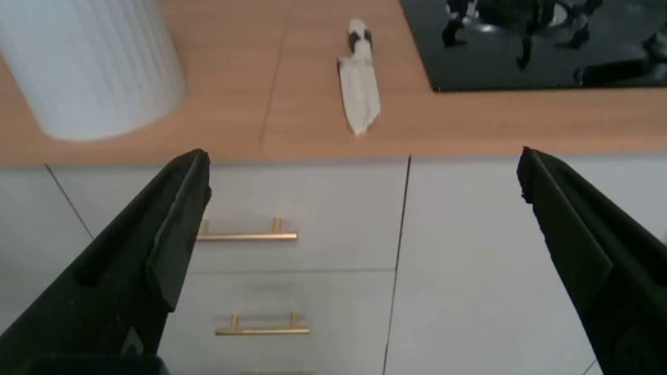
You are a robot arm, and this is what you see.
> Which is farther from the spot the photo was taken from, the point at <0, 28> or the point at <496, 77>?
The point at <496, 77>.
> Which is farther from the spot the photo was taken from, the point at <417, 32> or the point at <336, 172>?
The point at <417, 32>.
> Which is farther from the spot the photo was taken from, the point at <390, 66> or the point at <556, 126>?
The point at <390, 66>.
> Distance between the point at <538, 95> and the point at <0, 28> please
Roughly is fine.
Around 0.53 m.
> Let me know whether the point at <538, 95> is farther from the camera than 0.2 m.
Yes.
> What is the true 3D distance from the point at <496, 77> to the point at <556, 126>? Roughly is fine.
Around 0.10 m.
